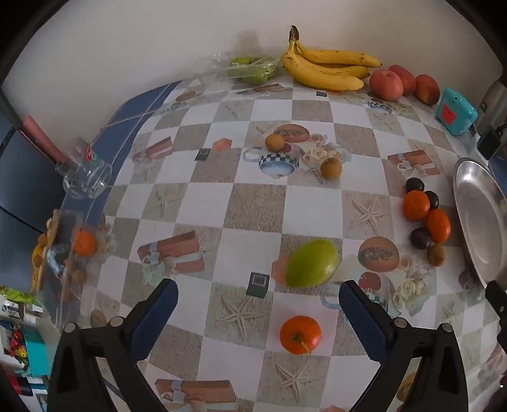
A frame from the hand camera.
Question: If the arms must not cross, with one working from the image's left and the other from its right, which object goes to the left arm, the small brown fruit at <331, 166> or the orange at <416, 202>?
Answer: the small brown fruit

Question: Sliding the orange at <416, 202> straight sideways in the image until it meets the green fruit at <314, 262>, which direction would it travel: left or right?
Answer: left

Question: Should the camera swing left or right to carry the small brown fruit at <331, 166> away from the centre of the view?
Answer: left

